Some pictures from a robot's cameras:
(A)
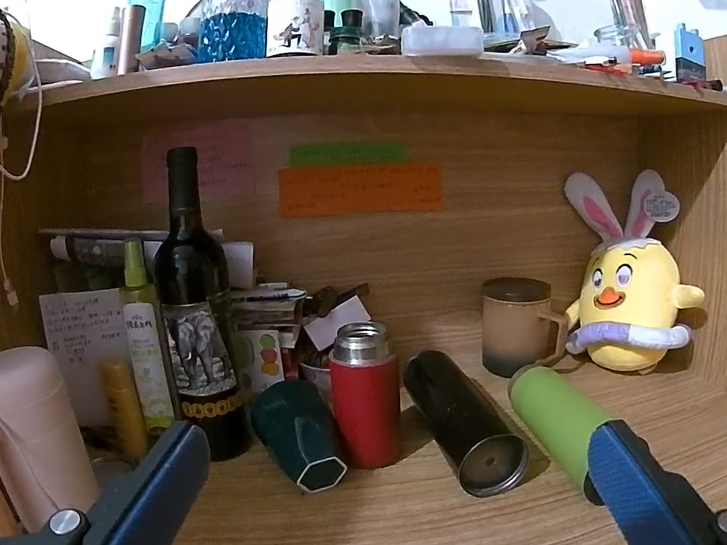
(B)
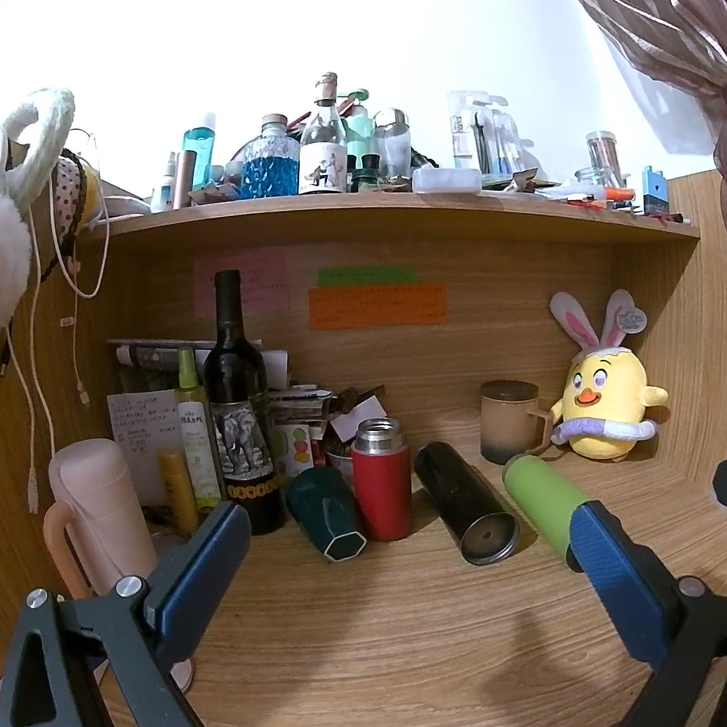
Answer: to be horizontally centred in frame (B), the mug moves left.
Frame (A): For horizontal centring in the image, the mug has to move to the left.
